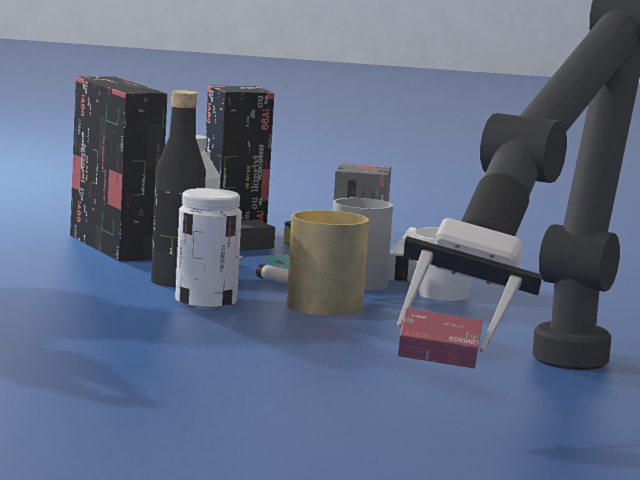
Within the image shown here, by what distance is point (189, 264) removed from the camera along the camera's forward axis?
7.137ft

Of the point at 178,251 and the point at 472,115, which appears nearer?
the point at 178,251

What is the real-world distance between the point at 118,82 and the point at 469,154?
45.62 inches

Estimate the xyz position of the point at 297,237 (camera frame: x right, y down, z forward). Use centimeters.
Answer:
(-2.6, -0.3, 219.7)

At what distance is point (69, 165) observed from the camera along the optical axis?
3.115 m

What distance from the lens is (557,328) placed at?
6.684 ft

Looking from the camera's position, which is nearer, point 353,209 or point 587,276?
point 587,276

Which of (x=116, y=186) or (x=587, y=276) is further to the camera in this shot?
(x=116, y=186)

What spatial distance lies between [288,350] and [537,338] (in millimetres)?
265

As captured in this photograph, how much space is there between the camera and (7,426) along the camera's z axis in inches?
67.16

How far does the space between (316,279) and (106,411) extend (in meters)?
0.475

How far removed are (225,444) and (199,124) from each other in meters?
2.030

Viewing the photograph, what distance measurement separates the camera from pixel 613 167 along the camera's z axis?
2029 millimetres

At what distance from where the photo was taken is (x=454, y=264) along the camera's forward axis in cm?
180.4

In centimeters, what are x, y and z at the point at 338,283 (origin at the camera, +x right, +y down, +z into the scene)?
(2.1, 5.0, 219.0)

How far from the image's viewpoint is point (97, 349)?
78.19 inches

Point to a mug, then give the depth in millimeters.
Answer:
[327,262], 2184 millimeters

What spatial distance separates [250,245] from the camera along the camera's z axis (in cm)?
253.2
